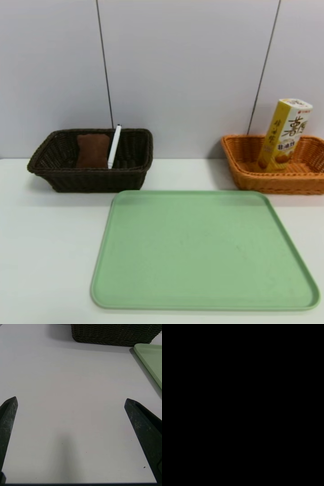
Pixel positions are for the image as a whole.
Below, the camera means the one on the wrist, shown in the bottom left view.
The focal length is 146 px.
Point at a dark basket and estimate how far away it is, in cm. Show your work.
Location: (116, 334)
Opposite edges: (72, 335), (156, 335)
Size in pixels = 156 - 72 = 84 px
Actual size ≈ 23.9 cm
Distance from the camera = focal length · actual size / size in pixels = 146 · 23.9 / 84 = 41.5 cm
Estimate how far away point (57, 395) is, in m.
0.262
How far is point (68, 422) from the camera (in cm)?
22.1
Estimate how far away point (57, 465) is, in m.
0.174
